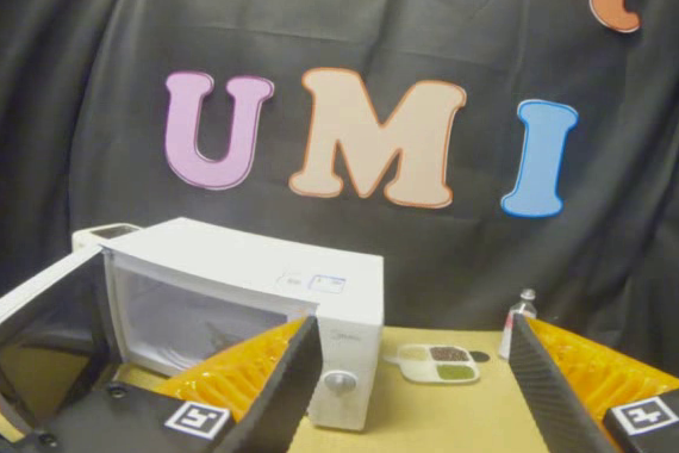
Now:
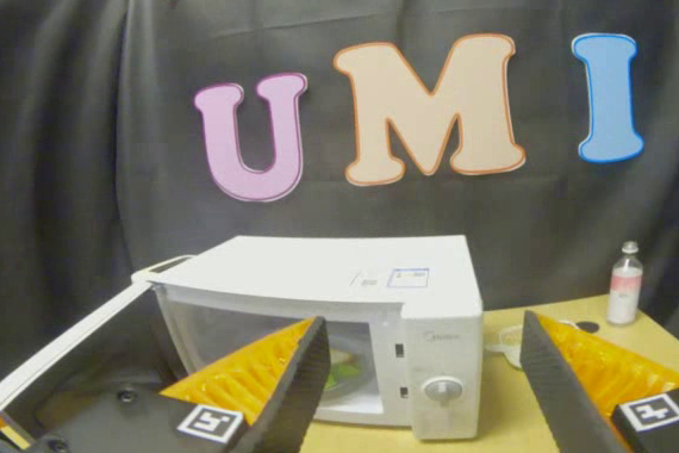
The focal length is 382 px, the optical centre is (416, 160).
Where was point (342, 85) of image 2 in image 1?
[304, 100]
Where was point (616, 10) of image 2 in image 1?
[569, 81]
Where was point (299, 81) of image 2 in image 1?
[267, 87]
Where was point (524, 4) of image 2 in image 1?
[485, 61]
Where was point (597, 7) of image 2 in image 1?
[552, 76]
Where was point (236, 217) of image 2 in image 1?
[179, 198]
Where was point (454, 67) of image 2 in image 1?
[407, 106]
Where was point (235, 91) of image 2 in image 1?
[206, 81]
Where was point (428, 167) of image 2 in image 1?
[363, 190]
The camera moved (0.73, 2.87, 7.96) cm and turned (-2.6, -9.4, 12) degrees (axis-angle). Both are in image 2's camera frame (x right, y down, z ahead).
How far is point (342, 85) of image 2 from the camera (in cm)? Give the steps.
In image 1: (304, 100)
Lens distortion: too large to triangulate
Depth by eye ≈ 75.9 cm
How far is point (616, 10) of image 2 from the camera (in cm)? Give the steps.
In image 1: (569, 81)
Lens distortion: too large to triangulate
Depth by eye ≈ 71.8 cm
